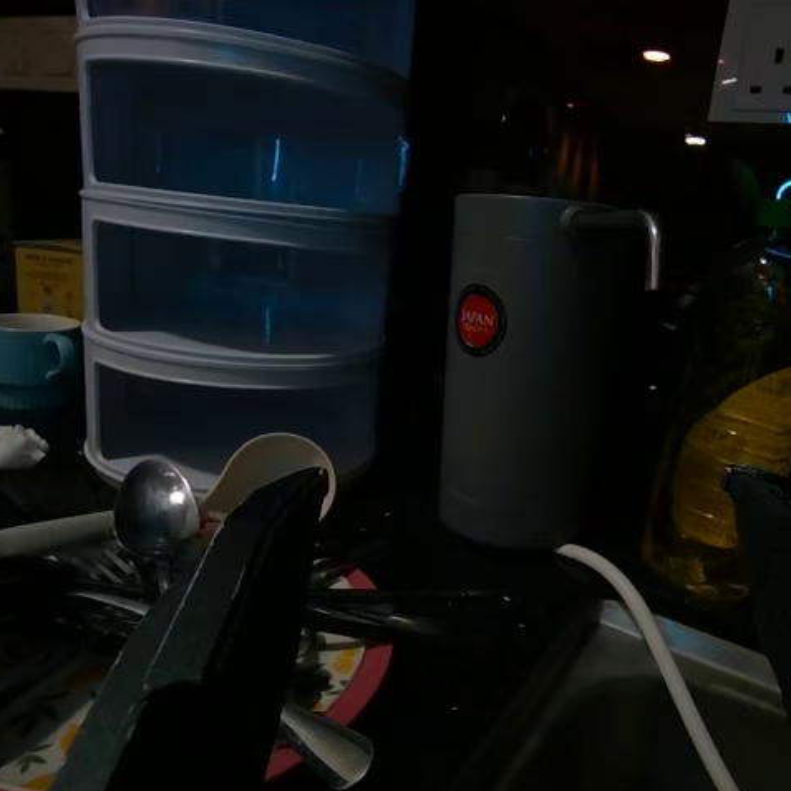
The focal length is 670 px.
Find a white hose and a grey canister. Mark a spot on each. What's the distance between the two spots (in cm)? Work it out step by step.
White hose: at (674, 680), depth ≈ 40.2 cm
Grey canister: at (541, 272), depth ≈ 42.3 cm
Gap across the image ≈ 26.2 cm
Depth gap = 42.3 − 40.2 = 2.1 cm
Straight-line distance = √(gap across the image² + depth gap²) = √(26.2² + 2.1²) = 26.3 cm
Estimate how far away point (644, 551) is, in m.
0.490
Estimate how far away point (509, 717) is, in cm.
33.8
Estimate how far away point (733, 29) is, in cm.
45.3
